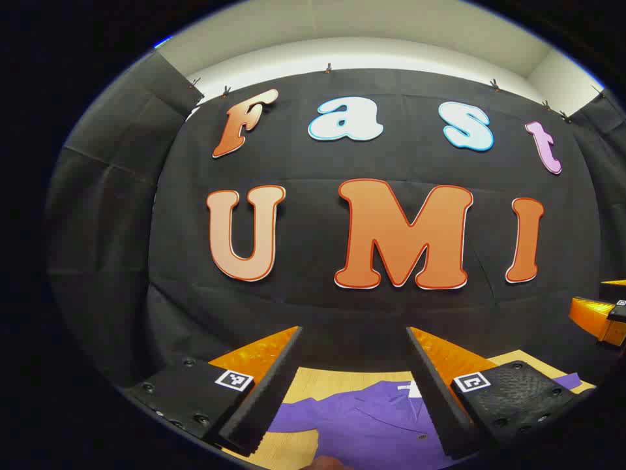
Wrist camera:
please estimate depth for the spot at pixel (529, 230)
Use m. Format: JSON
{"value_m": 0.401}

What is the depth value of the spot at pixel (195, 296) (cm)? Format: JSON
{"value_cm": 72.3}

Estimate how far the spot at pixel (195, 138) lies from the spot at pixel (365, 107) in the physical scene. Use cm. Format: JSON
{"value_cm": 76.0}

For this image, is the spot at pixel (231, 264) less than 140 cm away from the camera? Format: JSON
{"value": true}

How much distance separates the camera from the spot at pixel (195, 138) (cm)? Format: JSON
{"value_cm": 77.0}

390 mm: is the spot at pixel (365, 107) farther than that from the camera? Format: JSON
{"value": true}

